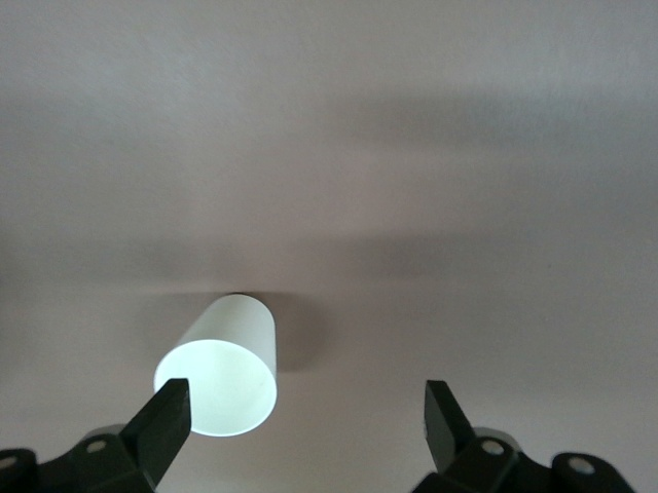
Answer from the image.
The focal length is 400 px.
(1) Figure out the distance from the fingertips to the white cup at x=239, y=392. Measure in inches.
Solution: The white cup at x=239, y=392 lies roughly 4.6 in from the fingertips.
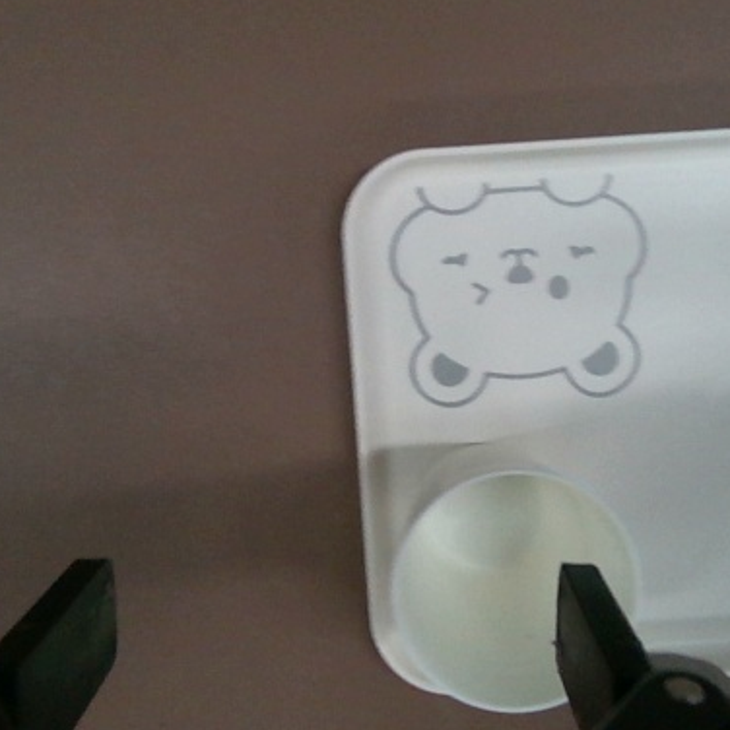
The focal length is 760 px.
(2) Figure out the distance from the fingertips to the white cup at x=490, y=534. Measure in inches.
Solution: The white cup at x=490, y=534 lies roughly 6.3 in from the fingertips.
